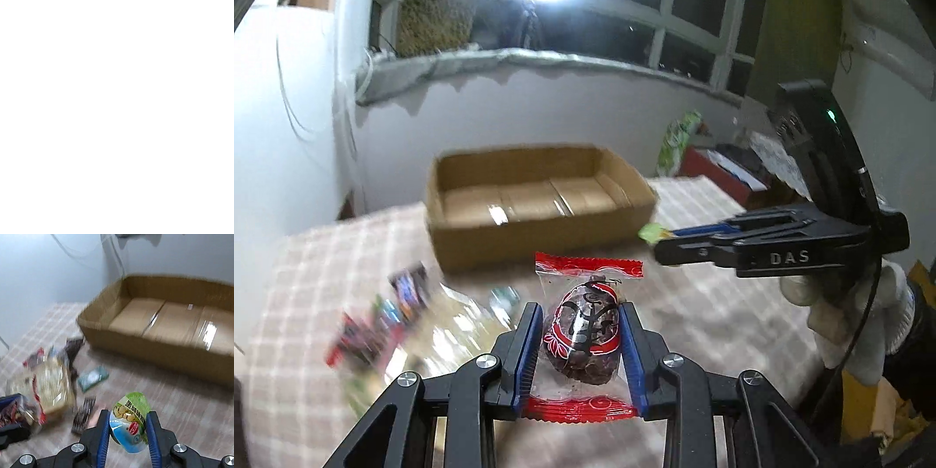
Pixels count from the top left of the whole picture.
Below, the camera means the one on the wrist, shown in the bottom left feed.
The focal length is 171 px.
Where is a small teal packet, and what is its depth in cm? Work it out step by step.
Pixel: (93, 377)
Edges: (79, 386), (105, 369)
Size in the image = √((105 - 79)² + (386 - 369)²) = 31 px
True size ≈ 4.8 cm
Distance from the camera = focal length · true size / size in the image = 171 · 4.8 / 31 = 26.5 cm
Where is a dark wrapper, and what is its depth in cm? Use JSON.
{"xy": [84, 415], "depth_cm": 21.9}
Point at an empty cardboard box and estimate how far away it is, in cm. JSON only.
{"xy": [169, 330], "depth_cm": 27.1}
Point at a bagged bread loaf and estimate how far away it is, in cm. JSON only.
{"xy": [53, 386], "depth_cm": 20.9}
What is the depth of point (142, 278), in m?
0.31
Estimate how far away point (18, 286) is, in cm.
38.4
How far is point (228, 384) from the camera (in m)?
0.18
